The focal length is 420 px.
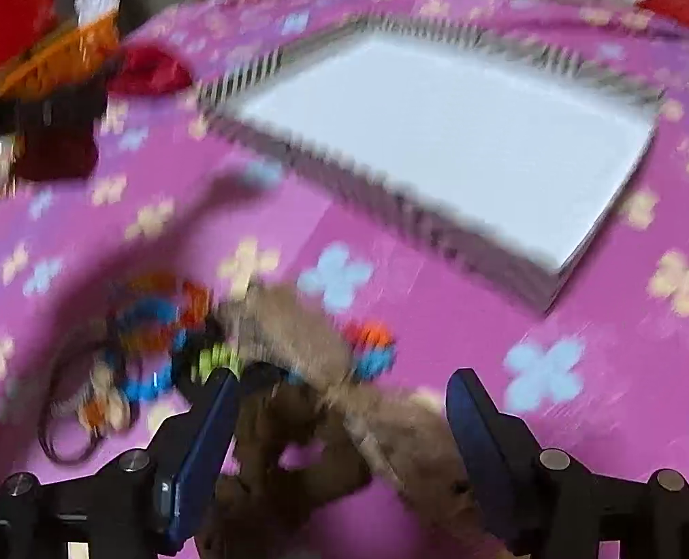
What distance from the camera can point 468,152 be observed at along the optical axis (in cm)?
26.8

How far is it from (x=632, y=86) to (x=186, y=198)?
0.365 m

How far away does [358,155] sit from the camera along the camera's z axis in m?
0.286

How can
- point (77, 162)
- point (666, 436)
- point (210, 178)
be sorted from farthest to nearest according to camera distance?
point (210, 178) > point (77, 162) > point (666, 436)

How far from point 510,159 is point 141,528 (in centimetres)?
27.7

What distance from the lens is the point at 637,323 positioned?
17.0 cm

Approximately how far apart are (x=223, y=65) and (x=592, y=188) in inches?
18.15

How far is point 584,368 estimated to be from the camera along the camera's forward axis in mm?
163

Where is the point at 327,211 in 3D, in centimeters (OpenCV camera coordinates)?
(-1.1, -4.2, 25.7)

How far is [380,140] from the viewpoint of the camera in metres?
0.294

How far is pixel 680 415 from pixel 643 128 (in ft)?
0.774

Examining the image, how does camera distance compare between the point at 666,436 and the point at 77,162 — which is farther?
the point at 77,162

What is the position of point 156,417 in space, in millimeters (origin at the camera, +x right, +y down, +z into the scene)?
(-92, 69, 185)

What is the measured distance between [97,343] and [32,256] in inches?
6.33

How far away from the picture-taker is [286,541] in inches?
5.55

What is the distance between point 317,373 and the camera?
0.525 ft

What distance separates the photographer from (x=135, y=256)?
266 millimetres

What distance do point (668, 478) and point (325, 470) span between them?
11.9cm

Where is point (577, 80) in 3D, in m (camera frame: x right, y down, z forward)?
(0.197, -0.166, 0.285)

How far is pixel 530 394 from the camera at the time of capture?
0.162 metres

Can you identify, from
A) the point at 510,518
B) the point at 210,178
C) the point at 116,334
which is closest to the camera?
the point at 510,518

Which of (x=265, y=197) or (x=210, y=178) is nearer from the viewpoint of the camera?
(x=265, y=197)
